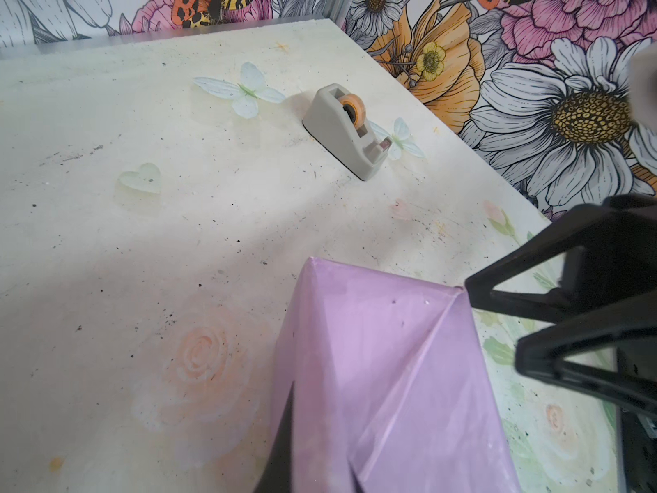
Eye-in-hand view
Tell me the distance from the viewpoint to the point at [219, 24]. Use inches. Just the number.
17.1
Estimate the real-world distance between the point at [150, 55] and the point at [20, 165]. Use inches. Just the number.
7.7
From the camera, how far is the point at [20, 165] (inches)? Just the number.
8.0
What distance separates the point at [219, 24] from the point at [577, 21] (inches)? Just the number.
22.4
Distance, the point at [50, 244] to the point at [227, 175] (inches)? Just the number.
6.0
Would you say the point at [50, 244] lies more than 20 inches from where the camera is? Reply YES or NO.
NO
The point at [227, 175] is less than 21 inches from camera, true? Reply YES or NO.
YES
